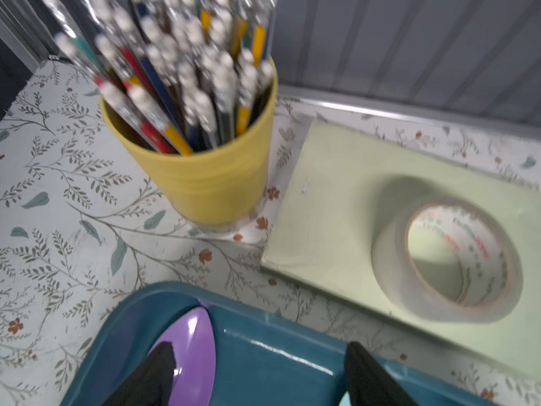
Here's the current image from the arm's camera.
What is the projected distance from the fingertips to the purple blade at (189, 332) along the approach direction? Use centimeters. Use a full sentence.
Ignoring sideways offset, the purple blade at (189, 332) is ahead of the fingertips along the approach axis by 9.7 centimeters.
is the purple blade at (189, 332) left of the jaws
Write 1 for yes and 0 for no.
1
